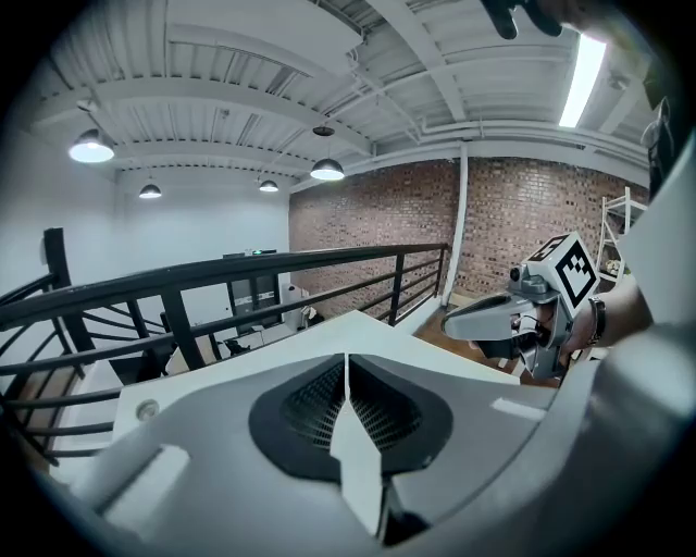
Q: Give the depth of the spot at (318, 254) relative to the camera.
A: Roughly 72 cm.
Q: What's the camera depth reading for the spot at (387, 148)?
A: It's roughly 297 cm from the lens.
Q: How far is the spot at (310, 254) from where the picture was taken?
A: Roughly 69 cm.
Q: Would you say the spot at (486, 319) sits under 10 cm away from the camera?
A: no
